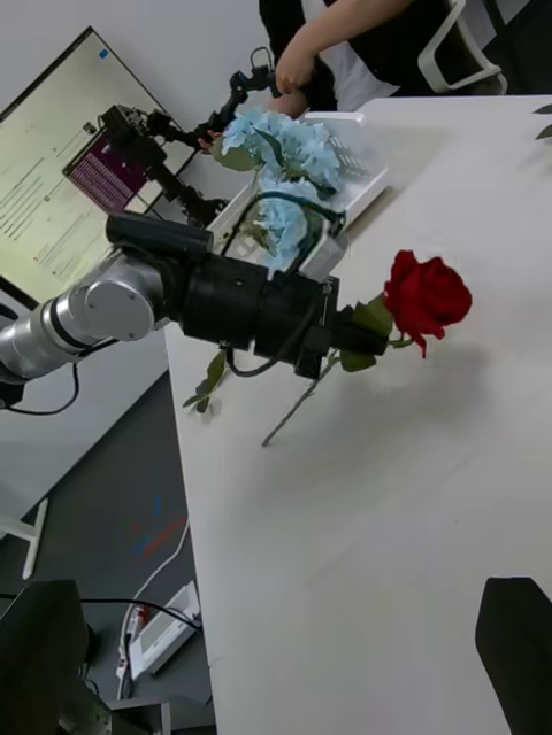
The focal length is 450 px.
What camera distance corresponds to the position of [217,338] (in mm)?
450

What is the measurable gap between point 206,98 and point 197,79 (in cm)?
8.7

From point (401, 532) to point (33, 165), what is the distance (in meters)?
2.063

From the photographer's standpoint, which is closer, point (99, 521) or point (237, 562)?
point (237, 562)

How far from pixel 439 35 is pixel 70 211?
153.2cm

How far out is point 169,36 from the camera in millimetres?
2071

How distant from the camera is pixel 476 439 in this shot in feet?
1.276

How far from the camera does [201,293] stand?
426 mm

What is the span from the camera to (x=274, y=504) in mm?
513

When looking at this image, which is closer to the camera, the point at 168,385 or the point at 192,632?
the point at 192,632

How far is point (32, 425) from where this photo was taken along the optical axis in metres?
2.792

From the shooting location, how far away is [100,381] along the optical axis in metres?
2.783

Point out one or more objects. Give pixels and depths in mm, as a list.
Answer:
- rose (428, 296): 405 mm

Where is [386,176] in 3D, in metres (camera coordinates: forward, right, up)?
(0.699, 0.181, 0.301)

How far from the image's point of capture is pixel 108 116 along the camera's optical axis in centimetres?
101.6

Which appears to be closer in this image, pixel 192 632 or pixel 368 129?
pixel 368 129

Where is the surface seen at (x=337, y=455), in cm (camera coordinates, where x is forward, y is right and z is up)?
(49.0, 7.3, -9.3)
